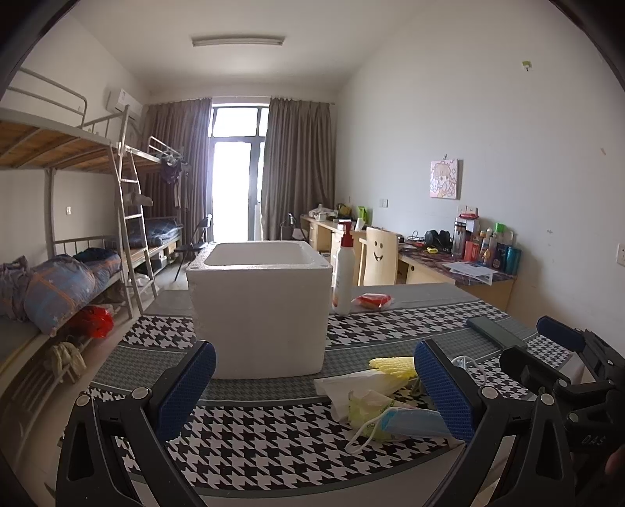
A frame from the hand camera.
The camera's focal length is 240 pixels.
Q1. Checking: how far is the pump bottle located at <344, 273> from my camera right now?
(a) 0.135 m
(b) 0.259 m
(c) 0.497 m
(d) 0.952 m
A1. (c) 0.497 m

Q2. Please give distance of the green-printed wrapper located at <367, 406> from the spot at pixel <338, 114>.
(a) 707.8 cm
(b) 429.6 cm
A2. (b) 429.6 cm

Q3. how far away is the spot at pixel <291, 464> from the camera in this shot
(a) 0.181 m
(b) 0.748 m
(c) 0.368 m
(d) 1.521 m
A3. (a) 0.181 m

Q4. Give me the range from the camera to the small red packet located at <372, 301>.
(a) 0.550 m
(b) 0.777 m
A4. (a) 0.550 m

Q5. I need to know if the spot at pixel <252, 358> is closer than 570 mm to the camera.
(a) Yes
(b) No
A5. (a) Yes

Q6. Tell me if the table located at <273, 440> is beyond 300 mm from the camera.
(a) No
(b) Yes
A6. (a) No

